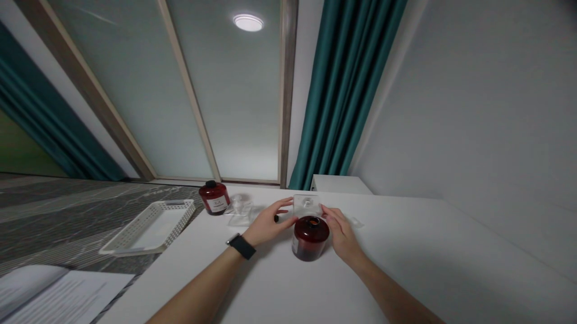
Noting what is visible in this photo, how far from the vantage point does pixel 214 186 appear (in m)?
0.430

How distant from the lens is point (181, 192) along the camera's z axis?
87.6 cm

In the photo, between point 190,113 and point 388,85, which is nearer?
point 388,85

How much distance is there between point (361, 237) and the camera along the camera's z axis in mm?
398

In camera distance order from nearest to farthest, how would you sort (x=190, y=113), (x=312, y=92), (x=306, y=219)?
1. (x=306, y=219)
2. (x=312, y=92)
3. (x=190, y=113)

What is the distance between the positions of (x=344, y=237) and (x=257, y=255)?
0.691 feet

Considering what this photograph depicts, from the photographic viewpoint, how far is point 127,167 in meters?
1.889

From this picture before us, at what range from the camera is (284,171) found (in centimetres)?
153.9

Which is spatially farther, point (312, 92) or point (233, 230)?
point (312, 92)

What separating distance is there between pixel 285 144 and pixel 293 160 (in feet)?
0.712

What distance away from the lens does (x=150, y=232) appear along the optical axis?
24.26 inches

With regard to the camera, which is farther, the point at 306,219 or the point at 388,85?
the point at 388,85

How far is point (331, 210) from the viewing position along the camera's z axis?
1.163ft

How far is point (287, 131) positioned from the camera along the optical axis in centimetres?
124.3

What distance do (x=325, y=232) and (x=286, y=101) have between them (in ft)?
3.793

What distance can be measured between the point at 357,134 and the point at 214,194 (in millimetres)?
1089

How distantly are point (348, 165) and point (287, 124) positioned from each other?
719 millimetres

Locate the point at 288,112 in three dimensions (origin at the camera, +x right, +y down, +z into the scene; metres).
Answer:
(0.002, -0.555, 1.140)

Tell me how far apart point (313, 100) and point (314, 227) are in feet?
3.325

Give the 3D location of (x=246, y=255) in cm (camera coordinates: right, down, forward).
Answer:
(-8.4, 24.5, 28.5)

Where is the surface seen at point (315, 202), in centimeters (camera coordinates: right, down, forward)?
(6.8, 12.7, 35.5)

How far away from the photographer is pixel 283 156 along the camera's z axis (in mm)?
1426

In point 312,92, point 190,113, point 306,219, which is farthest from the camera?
point 190,113
